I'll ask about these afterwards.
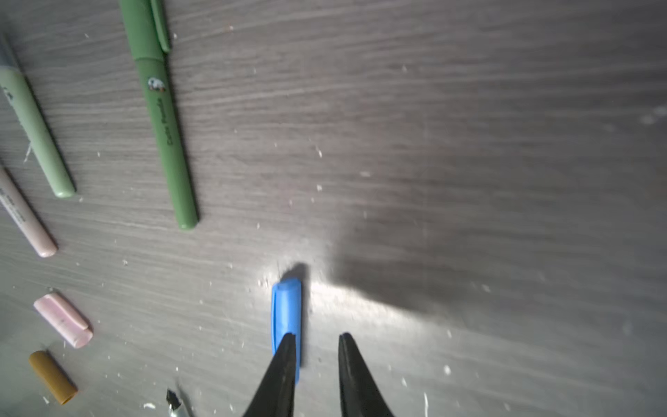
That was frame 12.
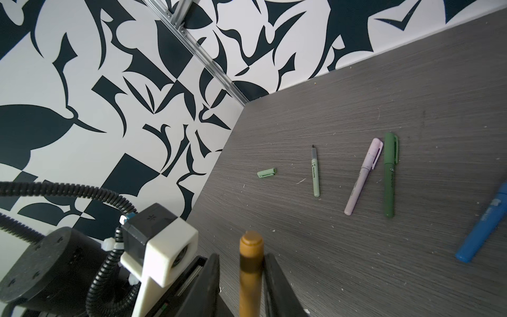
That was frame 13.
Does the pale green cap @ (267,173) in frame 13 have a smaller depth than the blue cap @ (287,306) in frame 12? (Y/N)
N
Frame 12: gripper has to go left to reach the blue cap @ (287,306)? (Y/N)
Y
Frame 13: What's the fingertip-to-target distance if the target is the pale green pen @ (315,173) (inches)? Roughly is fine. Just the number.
12
